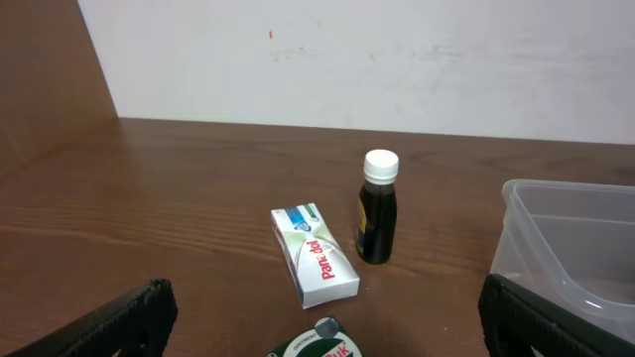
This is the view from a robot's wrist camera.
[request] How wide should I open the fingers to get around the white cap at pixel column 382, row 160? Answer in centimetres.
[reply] Looks like 2.8 centimetres.
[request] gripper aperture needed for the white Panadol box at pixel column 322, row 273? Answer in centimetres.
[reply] Probably around 4.9 centimetres.
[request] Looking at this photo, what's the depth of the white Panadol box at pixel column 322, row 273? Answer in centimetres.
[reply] Approximately 27.6 centimetres.
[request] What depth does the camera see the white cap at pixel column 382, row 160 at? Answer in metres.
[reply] Estimated at 0.276 metres.
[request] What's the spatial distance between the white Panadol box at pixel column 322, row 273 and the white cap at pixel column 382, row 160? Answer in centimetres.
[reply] roughly 10.9 centimetres
